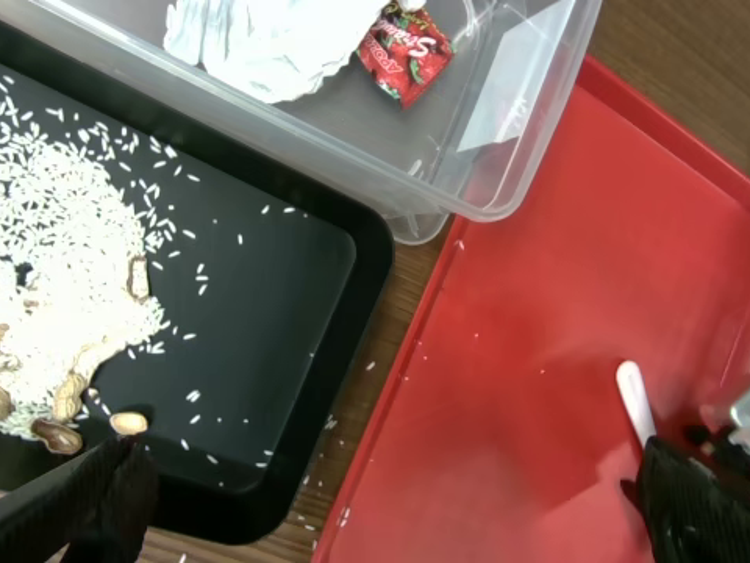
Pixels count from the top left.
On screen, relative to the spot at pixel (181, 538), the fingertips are higher.
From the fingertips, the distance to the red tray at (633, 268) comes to 0.342m.
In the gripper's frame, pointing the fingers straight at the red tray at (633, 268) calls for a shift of 0.179m right and 0.086m down.
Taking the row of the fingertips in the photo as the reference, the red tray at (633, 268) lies above it.
